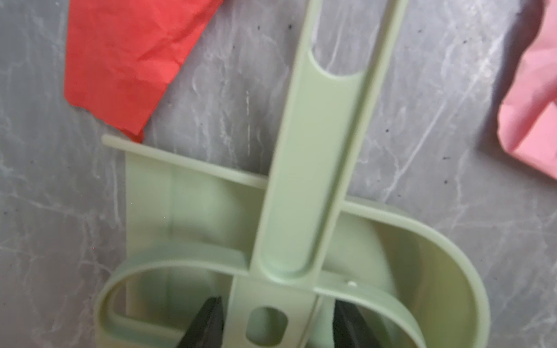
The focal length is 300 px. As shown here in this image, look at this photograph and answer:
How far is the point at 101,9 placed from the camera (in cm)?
7.6

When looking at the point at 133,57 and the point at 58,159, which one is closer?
the point at 133,57

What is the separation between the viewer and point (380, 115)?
94mm

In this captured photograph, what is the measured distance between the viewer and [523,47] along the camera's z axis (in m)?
0.09

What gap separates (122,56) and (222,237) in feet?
0.20

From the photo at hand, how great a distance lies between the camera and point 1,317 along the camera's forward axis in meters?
0.13

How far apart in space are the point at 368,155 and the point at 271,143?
32 mm

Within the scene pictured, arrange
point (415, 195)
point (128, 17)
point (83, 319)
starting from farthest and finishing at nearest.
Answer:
point (83, 319) > point (415, 195) > point (128, 17)

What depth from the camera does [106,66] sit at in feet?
0.27

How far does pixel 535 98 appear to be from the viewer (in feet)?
0.28

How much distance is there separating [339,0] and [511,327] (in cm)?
12.7

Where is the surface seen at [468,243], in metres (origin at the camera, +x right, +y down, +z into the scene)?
(0.066, 0.022, 0.107)

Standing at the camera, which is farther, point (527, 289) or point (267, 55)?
point (527, 289)

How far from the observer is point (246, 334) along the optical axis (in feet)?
0.34

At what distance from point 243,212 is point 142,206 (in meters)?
0.04

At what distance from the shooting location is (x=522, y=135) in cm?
8.7

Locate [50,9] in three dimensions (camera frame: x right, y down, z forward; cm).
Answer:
(-6.9, -4.7, 8.8)

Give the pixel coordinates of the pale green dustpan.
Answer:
[431,251]

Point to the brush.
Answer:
[324,112]
